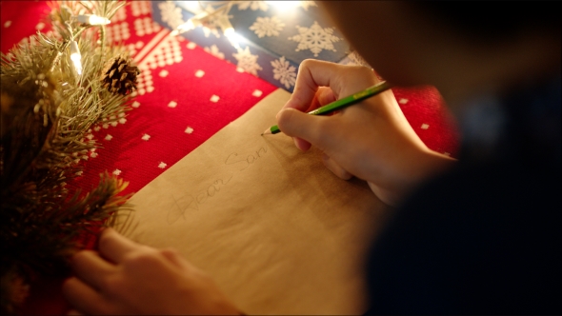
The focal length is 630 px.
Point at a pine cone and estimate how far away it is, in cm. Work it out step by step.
Position in the image: (120, 75)
Edges: (113, 92), (127, 56)
Apparent span = sqrt((127 - 113)**2 + (92 - 56)**2) = 39 px
Real span ~ 3.5 cm
Distance = focal length * real span / apparent span = 630 * 3.5 / 39 = 56.5 cm
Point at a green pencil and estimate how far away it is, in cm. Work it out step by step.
Position in the image: (341, 103)
Edges: (262, 134), (390, 85)
Apparent span = sqrt((390 - 262)**2 + (134 - 85)**2) = 137 px
Real span ~ 10.7 cm
Distance = focal length * real span / apparent span = 630 * 10.7 / 137 = 49.2 cm
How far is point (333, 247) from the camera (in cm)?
47.8
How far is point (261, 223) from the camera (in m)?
0.495
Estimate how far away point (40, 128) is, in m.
0.467
